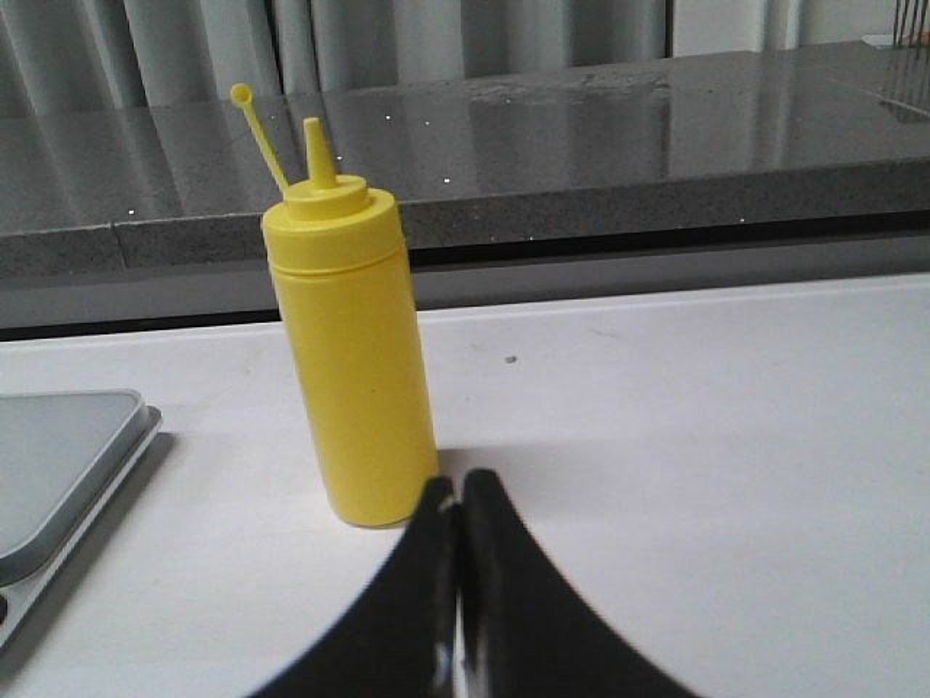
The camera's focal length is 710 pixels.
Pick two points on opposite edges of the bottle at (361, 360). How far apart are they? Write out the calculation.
Actual size ≈ 20.2 cm
Opposite edges: (307, 120), (397, 521)
Size in the image = √((397 - 307)² + (521 - 120)²) = 411 px
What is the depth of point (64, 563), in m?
0.371
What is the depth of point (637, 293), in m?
0.594
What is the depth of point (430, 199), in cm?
55.5
